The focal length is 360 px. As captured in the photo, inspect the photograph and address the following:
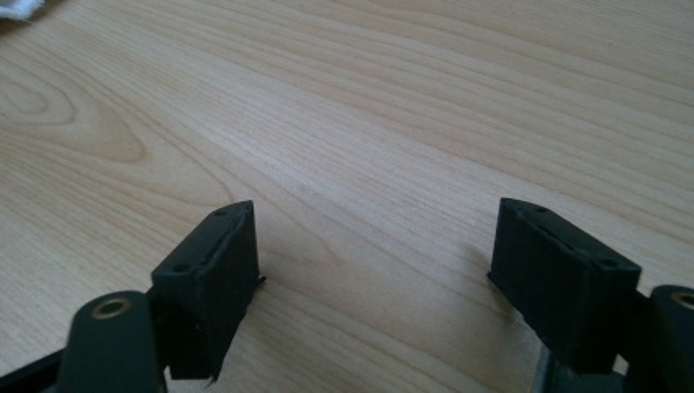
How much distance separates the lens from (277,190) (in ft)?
0.401

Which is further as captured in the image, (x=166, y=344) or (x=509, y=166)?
(x=509, y=166)

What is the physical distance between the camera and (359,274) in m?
0.108

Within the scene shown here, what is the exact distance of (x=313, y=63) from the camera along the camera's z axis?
15.4 cm

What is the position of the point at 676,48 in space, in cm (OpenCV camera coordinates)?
(14.9, -6.7, 16.0)

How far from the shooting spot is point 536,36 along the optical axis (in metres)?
0.162

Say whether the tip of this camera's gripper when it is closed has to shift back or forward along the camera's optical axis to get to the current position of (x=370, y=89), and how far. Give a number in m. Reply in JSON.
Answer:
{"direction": "forward", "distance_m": 0.033}

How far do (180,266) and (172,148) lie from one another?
0.081m

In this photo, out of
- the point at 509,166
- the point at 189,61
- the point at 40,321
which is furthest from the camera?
the point at 189,61

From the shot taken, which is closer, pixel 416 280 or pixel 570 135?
pixel 416 280

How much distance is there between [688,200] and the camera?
12.1 centimetres

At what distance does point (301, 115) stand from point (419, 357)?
0.308ft

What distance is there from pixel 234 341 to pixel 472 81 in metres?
0.132

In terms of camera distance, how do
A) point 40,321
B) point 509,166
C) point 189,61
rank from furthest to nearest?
1. point 189,61
2. point 509,166
3. point 40,321

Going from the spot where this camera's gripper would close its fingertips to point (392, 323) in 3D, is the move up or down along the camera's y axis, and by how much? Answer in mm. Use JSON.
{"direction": "down", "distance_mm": 29}

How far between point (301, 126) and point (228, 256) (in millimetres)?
74

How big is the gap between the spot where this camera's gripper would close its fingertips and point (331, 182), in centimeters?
2.1

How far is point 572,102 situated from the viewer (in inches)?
5.63

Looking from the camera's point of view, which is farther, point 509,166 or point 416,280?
point 509,166

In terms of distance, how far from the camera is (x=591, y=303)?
0.204 ft

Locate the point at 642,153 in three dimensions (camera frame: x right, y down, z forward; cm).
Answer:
(11.0, -1.6, 13.1)

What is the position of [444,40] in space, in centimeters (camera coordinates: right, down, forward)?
(4.4, -7.1, 16.1)

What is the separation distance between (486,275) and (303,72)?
0.107m

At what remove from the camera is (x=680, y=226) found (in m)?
0.116

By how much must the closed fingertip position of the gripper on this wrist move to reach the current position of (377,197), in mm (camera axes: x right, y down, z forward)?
(2, -6, 9)

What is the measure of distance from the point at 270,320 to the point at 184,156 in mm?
68

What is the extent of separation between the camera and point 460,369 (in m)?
0.095
